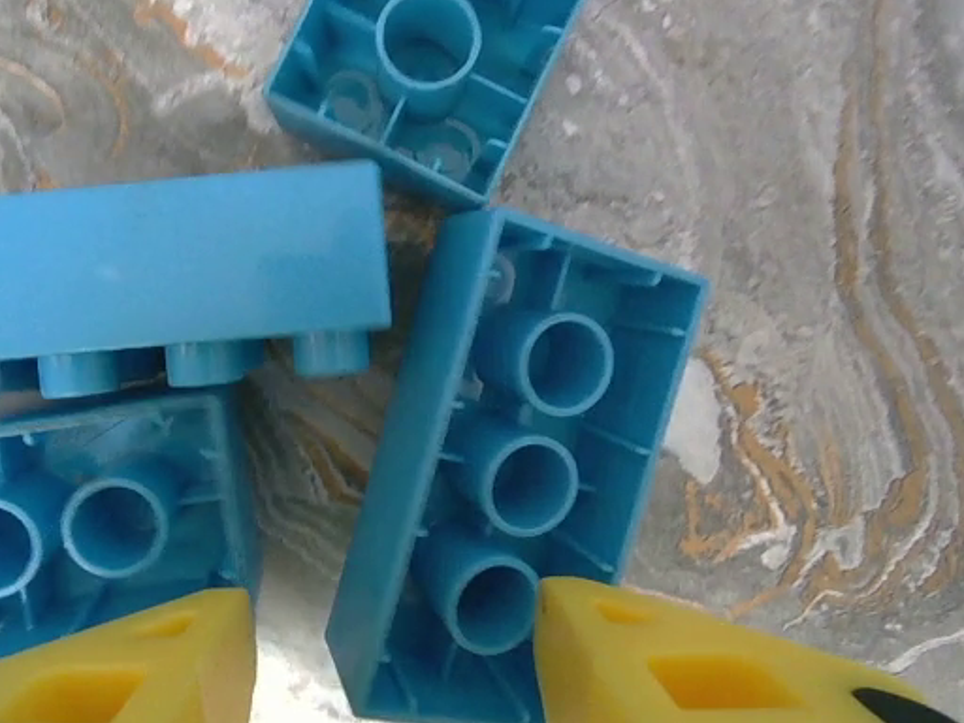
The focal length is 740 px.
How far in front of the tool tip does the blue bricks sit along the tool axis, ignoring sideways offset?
11 mm
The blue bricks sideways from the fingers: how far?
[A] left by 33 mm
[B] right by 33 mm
[A] left by 33 mm
